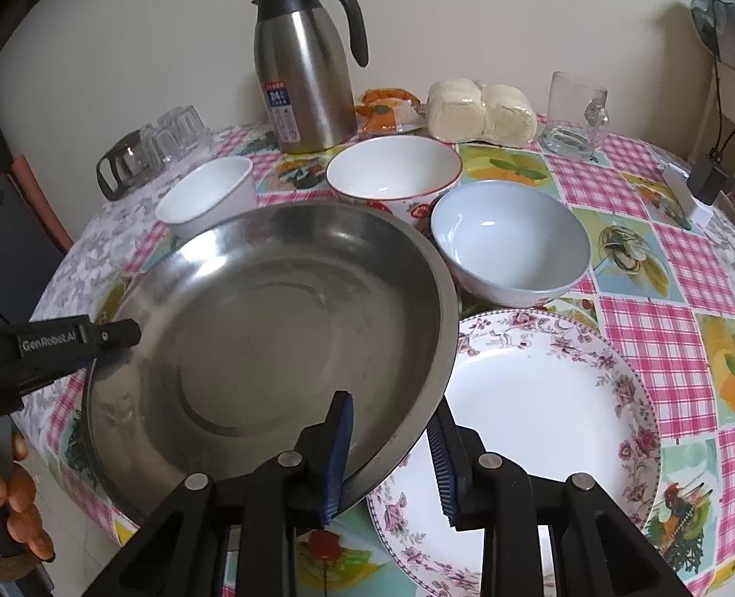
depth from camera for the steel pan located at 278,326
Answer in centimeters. 19.1 cm
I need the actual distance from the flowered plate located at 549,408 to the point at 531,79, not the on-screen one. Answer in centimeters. 55.4 cm
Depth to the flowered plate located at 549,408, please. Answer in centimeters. 16.1 cm
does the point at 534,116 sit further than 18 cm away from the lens yes
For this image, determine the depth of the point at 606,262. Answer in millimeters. 226 mm
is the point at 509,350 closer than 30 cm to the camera yes
